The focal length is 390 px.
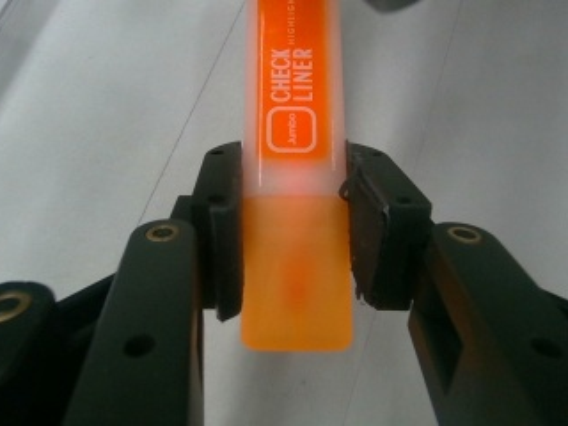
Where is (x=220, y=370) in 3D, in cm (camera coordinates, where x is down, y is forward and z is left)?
(5.3, 12.9, 2.1)

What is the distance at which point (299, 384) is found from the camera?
0.420 feet

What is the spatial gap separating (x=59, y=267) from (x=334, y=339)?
0.110 meters

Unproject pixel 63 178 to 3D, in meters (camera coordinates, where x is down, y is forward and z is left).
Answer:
(-0.014, 0.149, 0.088)

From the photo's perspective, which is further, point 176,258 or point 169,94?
point 169,94

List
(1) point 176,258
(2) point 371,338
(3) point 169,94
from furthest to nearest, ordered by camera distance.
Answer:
(3) point 169,94
(2) point 371,338
(1) point 176,258

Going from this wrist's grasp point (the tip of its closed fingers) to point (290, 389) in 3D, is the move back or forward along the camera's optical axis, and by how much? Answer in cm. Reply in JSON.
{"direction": "forward", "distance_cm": 2.0}

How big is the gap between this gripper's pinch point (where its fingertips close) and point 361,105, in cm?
7.2

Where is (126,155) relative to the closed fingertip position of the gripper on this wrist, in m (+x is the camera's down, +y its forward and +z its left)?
(-0.019, 0.044, 0.063)

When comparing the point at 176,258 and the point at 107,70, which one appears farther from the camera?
the point at 107,70

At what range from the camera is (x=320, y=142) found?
0.285ft

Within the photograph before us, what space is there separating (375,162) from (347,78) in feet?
0.280

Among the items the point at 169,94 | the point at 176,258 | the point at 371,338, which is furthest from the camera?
the point at 169,94

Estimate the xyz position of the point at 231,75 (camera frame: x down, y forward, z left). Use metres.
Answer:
(-0.059, 0.163, 0.022)

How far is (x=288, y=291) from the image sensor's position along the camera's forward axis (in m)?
0.082

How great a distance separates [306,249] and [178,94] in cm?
10.8

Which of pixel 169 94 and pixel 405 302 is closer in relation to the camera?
pixel 405 302

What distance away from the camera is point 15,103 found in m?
0.158

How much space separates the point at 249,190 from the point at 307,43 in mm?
38

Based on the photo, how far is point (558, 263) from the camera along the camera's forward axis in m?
0.141

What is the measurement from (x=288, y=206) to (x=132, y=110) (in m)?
0.106

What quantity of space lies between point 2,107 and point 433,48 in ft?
0.610

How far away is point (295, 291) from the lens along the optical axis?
3.22 inches

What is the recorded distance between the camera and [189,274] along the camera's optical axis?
6.3cm

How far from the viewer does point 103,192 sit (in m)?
0.147

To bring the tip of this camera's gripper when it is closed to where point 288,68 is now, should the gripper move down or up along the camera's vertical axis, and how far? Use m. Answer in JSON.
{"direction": "up", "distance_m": 0.029}

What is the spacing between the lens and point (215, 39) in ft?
0.551
